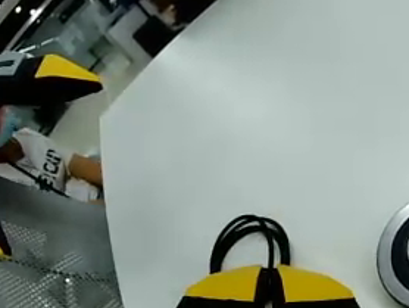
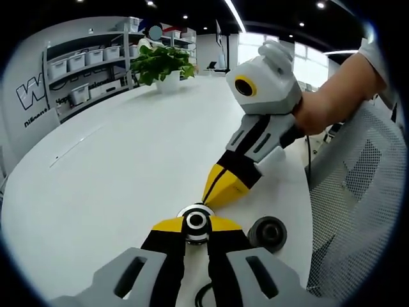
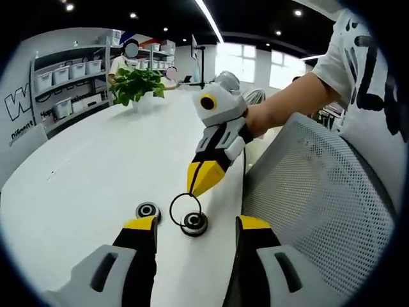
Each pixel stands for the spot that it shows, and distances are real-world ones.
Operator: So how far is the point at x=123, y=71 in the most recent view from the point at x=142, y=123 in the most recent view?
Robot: 412 millimeters
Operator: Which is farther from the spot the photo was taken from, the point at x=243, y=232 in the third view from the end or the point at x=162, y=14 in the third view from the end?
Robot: The point at x=162, y=14 in the third view from the end
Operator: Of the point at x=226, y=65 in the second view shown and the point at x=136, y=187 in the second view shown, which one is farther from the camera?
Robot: The point at x=226, y=65 in the second view shown
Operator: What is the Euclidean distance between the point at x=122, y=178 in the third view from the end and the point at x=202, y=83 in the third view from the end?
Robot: 130 millimeters
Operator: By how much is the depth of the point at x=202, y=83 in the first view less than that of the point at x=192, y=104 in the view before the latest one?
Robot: 152 millimeters
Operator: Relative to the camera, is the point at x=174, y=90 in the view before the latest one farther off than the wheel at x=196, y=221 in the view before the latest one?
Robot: Yep
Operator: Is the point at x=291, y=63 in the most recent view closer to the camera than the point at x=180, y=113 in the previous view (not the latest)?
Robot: Nope
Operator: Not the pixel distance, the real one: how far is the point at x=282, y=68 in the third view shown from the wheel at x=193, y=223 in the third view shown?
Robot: 5751 millimeters
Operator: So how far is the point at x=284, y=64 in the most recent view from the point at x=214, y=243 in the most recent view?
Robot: 5833 millimeters
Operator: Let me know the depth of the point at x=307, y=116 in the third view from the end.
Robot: 182 millimeters
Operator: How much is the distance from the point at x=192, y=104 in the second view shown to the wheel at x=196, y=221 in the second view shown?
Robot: 437 millimeters
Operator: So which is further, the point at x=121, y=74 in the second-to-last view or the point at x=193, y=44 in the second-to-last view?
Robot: The point at x=193, y=44 in the second-to-last view
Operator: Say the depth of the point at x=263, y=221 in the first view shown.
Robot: 152 millimeters
